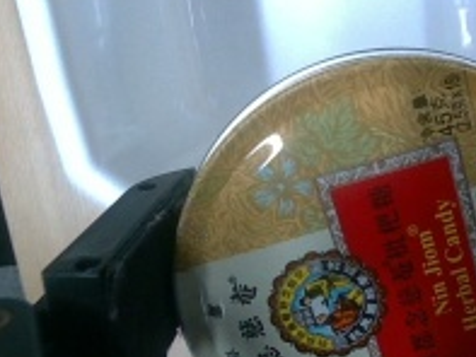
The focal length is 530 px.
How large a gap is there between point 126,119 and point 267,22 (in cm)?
8.1

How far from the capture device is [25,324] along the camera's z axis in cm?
7.0

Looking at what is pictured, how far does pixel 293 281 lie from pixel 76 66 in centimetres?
20.4

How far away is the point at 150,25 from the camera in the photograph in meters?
0.250

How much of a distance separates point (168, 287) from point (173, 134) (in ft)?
0.590

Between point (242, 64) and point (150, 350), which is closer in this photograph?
point (150, 350)

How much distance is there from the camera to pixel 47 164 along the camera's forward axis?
0.894ft

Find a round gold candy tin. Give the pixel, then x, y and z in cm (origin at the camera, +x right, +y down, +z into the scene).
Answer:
[397,259], at (2.4, 1.2, 7.6)

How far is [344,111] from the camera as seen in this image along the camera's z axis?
2.89 inches

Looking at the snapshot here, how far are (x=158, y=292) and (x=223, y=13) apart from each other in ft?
0.612

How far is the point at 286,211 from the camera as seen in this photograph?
7.8cm

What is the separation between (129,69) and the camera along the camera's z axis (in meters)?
0.256

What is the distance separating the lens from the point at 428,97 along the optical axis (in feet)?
0.232

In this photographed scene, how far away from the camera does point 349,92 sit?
0.239 feet

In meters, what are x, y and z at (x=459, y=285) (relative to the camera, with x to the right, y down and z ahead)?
(0.034, 0.016, 0.075)

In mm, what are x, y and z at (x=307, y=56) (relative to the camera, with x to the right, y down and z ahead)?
(34, -58, 247)

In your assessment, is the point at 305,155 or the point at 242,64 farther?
the point at 242,64
